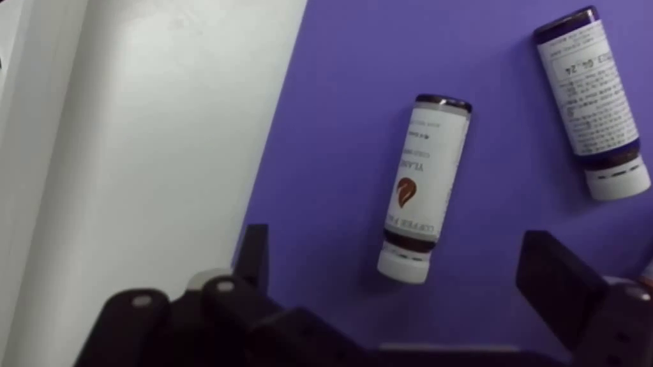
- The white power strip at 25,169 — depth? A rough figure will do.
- 0.19 m.
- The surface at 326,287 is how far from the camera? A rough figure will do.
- 0.22 m.
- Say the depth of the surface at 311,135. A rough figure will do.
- 0.21 m.
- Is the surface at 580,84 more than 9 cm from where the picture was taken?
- Yes.
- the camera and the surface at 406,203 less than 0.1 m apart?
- No.
